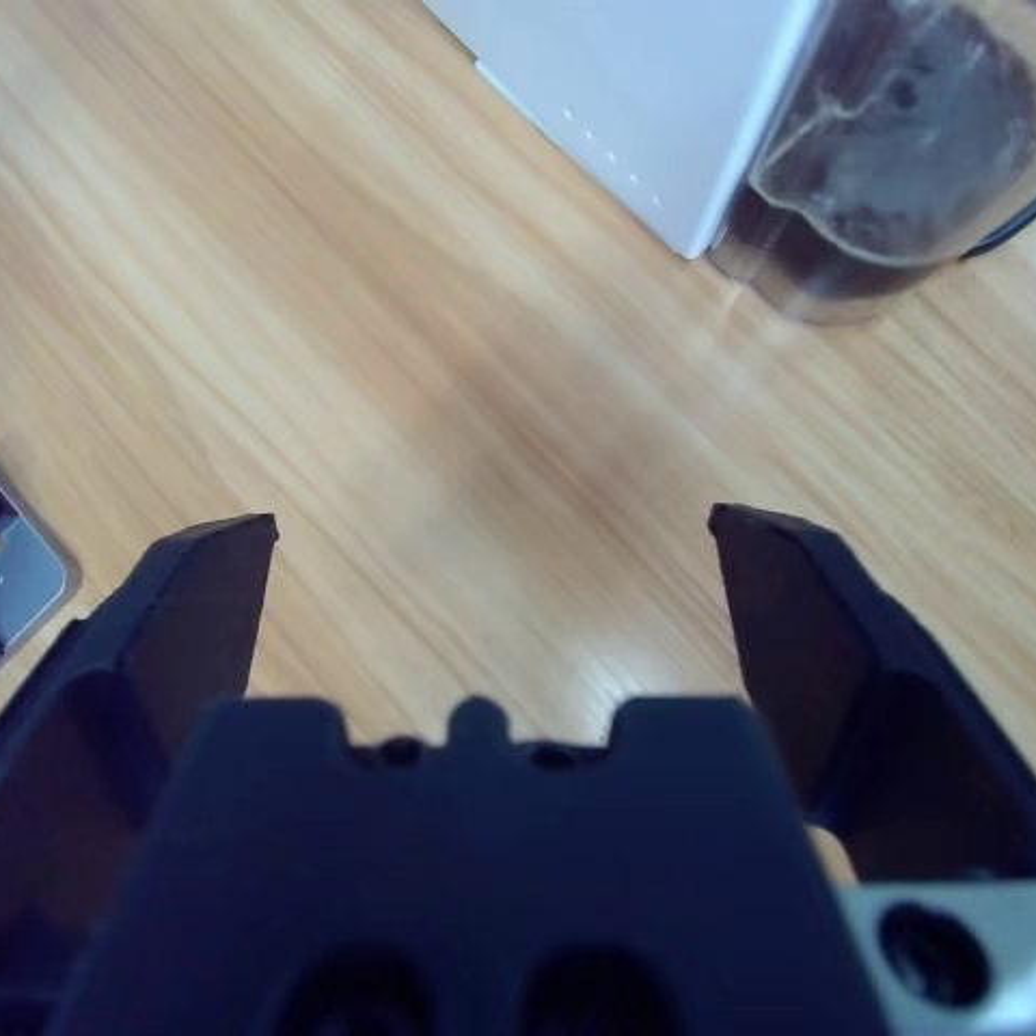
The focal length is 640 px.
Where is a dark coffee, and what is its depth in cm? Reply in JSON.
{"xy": [911, 124], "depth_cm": 15.0}
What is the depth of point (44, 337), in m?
0.28
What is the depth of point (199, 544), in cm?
9.7
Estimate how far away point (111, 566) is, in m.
0.27
